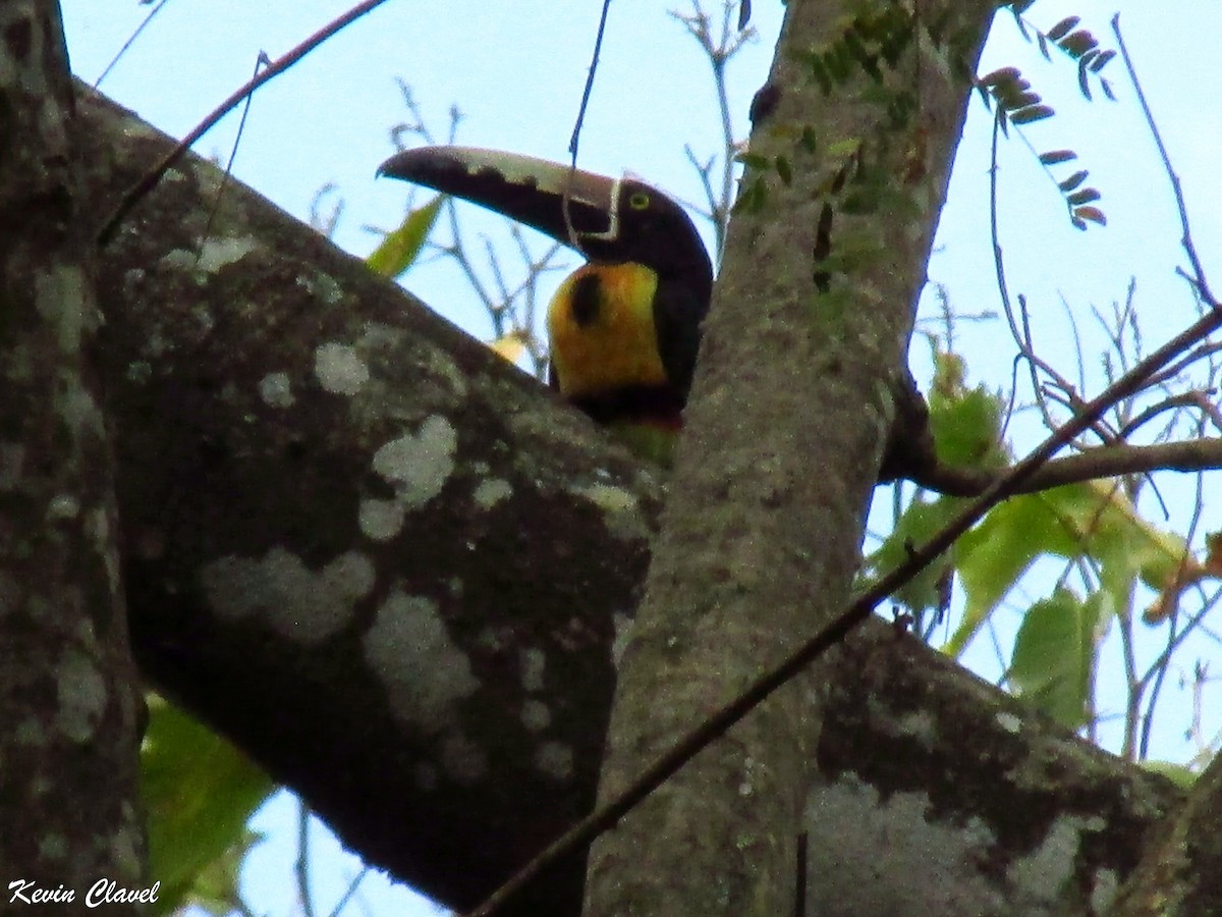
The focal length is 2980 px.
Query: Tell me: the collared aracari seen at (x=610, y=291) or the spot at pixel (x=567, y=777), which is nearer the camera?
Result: The spot at pixel (x=567, y=777)
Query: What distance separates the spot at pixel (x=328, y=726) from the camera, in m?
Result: 0.966m
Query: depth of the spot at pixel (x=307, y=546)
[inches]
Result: 38.1in
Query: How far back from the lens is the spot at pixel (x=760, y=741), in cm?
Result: 80.1cm
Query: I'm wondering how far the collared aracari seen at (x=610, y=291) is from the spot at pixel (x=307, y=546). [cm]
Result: 46.3cm
